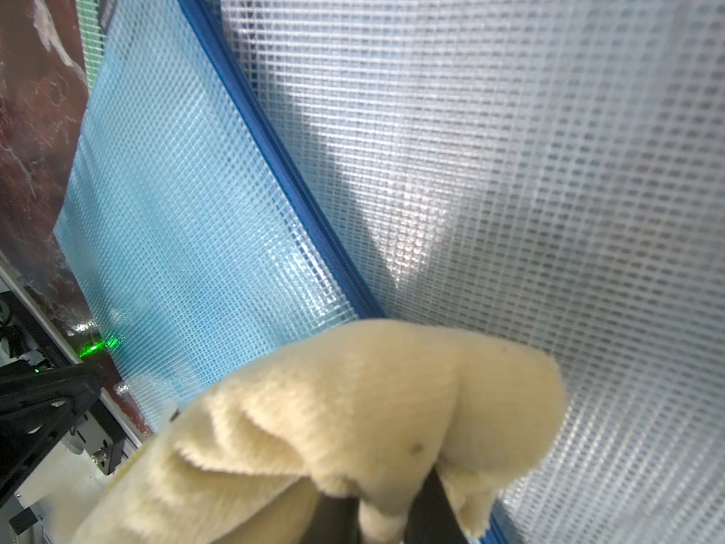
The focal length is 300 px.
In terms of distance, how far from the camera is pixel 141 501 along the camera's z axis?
8.5 cm

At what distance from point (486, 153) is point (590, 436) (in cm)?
9.1

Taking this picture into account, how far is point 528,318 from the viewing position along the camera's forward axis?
9.6cm

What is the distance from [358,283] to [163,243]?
0.120 meters

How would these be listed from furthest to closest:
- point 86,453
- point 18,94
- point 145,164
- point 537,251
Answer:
point 86,453
point 18,94
point 145,164
point 537,251

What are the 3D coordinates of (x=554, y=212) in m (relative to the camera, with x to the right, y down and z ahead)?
(0.055, -0.016, 0.084)

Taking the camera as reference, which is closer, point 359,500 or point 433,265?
point 359,500

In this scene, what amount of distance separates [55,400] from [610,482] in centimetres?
29.3

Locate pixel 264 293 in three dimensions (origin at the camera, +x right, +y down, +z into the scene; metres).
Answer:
(-0.044, 0.009, 0.143)

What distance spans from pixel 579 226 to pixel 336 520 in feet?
0.297

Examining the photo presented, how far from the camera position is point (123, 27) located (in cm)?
14.7

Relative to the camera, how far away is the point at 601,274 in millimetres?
83

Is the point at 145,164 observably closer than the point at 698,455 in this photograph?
No

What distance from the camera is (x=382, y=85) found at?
0.096 meters

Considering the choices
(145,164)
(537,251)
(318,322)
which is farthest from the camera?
(145,164)

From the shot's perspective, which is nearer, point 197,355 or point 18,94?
point 197,355

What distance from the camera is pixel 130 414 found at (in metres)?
0.280

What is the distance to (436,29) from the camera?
0.280 ft

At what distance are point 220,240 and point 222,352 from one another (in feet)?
0.198

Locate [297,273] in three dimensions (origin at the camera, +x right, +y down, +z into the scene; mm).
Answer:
(-27, 1, 132)

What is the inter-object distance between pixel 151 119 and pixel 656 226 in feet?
0.663

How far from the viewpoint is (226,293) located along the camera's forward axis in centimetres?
15.5

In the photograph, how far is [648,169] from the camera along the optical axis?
72 millimetres
